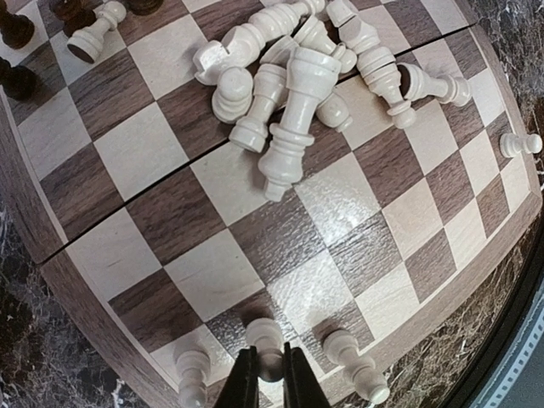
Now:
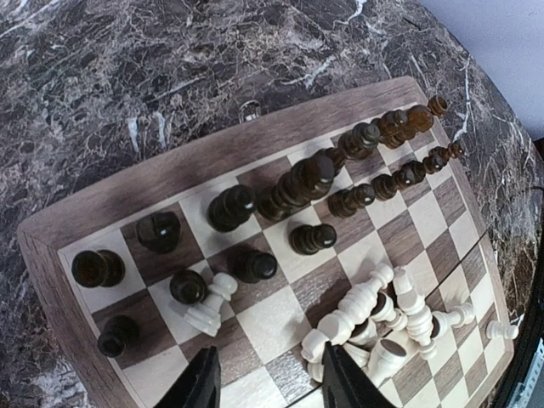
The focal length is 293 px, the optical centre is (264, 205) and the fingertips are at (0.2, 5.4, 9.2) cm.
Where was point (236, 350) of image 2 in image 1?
[124, 84]
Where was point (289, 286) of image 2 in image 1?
[189, 14]
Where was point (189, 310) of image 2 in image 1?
[74, 33]
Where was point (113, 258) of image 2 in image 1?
[25, 20]
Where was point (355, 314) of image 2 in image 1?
[266, 27]
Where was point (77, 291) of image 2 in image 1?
out of view
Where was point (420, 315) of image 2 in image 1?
[374, 50]
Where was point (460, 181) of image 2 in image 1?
out of view
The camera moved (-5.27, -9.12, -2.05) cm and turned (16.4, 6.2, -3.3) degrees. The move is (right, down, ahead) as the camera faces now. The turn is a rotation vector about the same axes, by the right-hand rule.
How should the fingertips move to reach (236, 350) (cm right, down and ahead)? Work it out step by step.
Same point in image 1: (124, 84)
Lens distortion: too large to triangulate
Depth by eye ≈ 12.6 cm
Right of the camera ≈ -1.3 cm
Down from the camera ≈ 6.9 cm
From the fingertips = (right, down, depth) - fingertips = (-1.3, 6.9, 12.6) - (0.2, 5.4, 9.2) = (-1.5, 1.5, 3.4) cm
Between the fingers? no
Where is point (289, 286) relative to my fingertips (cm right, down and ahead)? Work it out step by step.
Same point in image 1: (189, 14)
Lens distortion: too large to triangulate
Depth by eye ≈ 14.0 cm
Right of the camera = (x - centre x) * depth / focal length = (289 - 264) * 14.0 / 293 = 1.2 cm
Down from the camera = (y - centre y) * depth / focal length = (286 - 205) * 14.0 / 293 = 3.9 cm
From the fingertips = (right, down, depth) - fingertips = (1.2, 3.9, 14.0) - (0.2, 5.4, 9.2) = (1.0, -1.5, 4.8) cm
Between the fingers? no
